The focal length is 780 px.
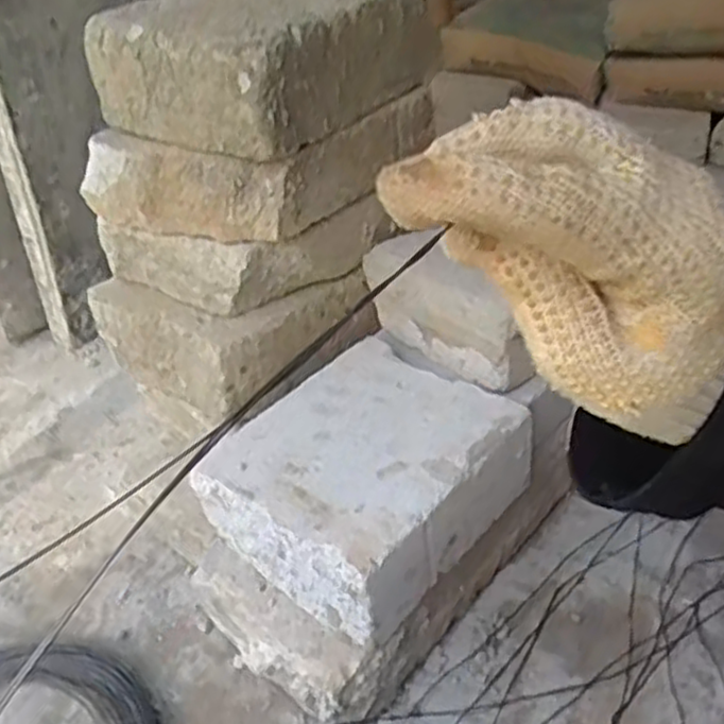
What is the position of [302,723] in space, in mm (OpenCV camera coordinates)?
(-52, 315, 687)

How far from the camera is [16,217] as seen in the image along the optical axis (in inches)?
43.23

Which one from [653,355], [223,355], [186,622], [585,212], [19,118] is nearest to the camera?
[585,212]

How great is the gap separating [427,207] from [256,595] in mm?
553

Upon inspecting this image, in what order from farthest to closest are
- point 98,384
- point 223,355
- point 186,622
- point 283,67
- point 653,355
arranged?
point 98,384, point 186,622, point 223,355, point 283,67, point 653,355

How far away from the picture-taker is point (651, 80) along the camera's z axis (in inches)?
53.59

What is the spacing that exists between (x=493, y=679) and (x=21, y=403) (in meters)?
0.762

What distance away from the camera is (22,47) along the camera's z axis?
3.166 feet

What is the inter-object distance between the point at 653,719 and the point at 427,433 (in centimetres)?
30.1

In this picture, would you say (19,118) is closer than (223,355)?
No

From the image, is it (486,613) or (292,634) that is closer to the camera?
(292,634)

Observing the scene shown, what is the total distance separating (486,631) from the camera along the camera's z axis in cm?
73.6

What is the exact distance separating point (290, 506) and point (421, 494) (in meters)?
0.106

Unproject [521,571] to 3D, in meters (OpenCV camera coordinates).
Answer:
(0.163, 0.213, 0.796)

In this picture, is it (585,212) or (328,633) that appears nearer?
(585,212)

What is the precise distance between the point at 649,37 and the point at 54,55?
98.4cm

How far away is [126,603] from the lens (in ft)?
2.709

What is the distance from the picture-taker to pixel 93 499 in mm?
967

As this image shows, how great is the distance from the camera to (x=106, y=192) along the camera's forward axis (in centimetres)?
73.1

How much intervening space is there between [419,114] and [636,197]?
618 mm

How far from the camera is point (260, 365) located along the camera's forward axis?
0.748m

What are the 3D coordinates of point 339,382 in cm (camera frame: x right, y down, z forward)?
(-2.2, 2.0, 74.6)

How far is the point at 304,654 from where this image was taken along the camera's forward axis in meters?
0.644
